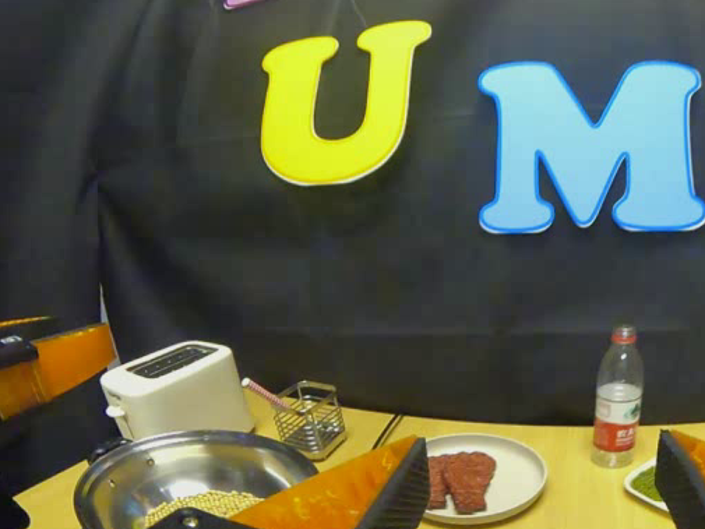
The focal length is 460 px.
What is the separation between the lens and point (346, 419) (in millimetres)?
716

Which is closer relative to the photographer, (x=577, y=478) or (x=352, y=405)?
(x=577, y=478)

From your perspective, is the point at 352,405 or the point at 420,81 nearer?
the point at 420,81

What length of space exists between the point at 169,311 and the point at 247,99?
0.471 meters

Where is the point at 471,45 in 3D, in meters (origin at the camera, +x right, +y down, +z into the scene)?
(0.163, -0.411, 0.640)

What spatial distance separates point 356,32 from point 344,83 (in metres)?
0.114

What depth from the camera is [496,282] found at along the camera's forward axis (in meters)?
0.645

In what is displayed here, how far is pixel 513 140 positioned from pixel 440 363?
0.417 meters

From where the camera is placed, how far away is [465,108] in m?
0.650

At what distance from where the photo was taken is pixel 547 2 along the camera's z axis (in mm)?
576

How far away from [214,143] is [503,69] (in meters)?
0.538

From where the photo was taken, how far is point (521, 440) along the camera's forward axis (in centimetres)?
58.6

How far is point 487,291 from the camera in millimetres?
652

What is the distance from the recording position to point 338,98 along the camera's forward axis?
73.4 cm

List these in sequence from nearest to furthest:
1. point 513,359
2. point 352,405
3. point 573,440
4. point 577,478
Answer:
1. point 577,478
2. point 573,440
3. point 513,359
4. point 352,405

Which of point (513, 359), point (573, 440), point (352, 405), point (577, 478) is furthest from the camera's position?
point (352, 405)

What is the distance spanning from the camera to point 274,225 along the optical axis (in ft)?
2.572

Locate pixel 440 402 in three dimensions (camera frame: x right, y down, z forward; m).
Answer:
(0.133, 0.262, 0.706)

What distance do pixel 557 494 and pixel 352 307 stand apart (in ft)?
1.513

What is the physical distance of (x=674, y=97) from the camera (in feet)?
1.615

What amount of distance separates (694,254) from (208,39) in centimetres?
100.6

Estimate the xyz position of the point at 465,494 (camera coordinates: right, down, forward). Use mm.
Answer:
(107, 310, 455)

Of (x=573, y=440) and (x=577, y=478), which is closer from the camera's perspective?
(x=577, y=478)
